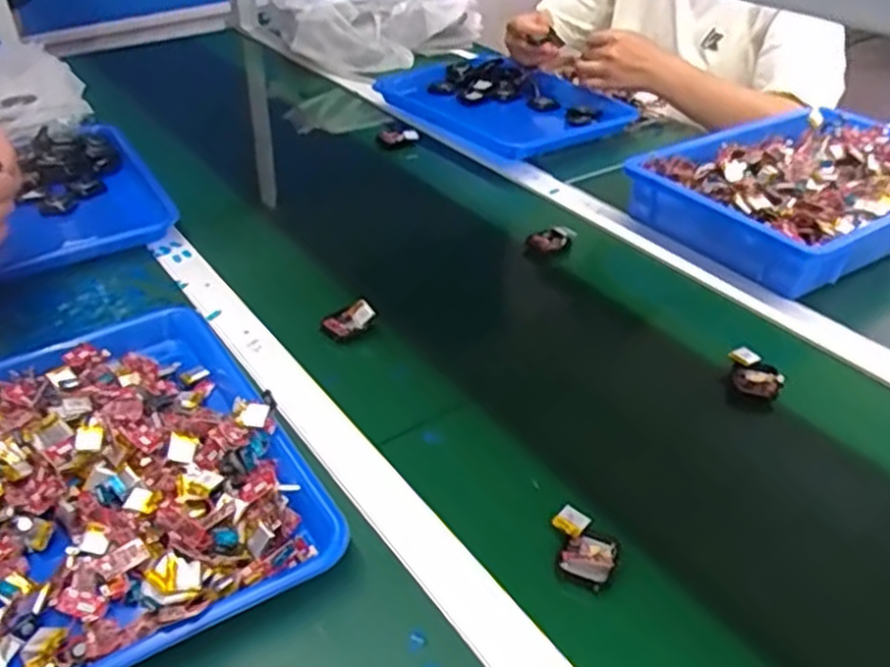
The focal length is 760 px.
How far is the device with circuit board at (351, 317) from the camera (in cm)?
71.4
